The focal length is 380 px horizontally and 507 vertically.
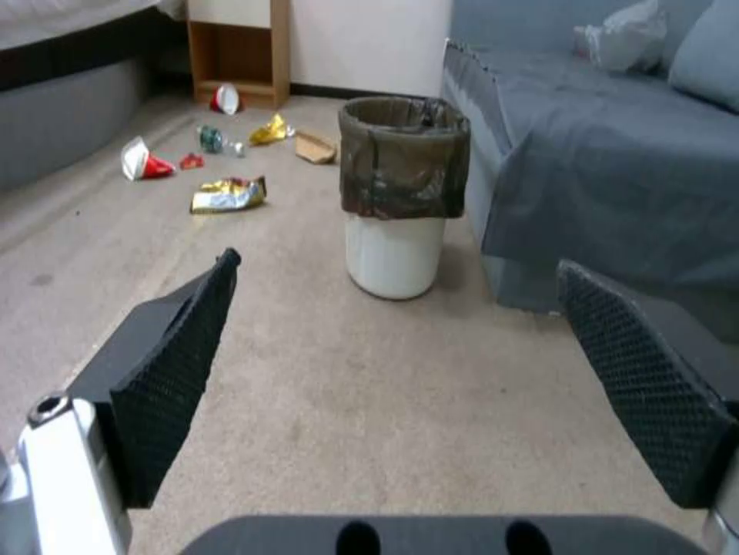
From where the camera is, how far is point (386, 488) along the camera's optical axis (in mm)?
461

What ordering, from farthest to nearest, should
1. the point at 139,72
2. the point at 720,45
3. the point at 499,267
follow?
the point at 139,72 → the point at 720,45 → the point at 499,267

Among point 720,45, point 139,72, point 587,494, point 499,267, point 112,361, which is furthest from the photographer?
point 139,72

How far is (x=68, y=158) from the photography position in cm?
109.0

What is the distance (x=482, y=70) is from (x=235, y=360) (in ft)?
2.523

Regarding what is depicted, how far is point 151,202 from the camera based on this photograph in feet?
3.161

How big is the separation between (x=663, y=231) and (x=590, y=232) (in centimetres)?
11.5

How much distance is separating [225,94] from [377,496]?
152.0cm

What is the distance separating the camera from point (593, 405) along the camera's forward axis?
1.898 feet

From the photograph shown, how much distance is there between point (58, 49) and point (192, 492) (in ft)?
3.664

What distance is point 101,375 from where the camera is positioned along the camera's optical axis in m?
0.074

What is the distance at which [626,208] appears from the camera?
61.3cm

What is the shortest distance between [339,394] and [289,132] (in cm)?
106.2

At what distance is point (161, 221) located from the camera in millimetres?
897

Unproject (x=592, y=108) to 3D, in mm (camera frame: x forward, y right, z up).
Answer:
(699, 419, 237)

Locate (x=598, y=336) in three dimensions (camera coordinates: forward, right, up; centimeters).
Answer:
(10.1, 6.2, -1.2)

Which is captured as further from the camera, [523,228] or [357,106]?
[357,106]

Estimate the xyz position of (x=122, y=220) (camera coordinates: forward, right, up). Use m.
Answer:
(0.885, -0.593, 0.099)

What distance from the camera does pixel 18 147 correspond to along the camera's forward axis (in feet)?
3.126

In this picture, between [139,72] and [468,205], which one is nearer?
[468,205]

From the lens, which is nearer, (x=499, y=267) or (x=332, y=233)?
(x=499, y=267)

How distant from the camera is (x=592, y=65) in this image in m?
1.217

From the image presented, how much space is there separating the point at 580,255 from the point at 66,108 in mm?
1355
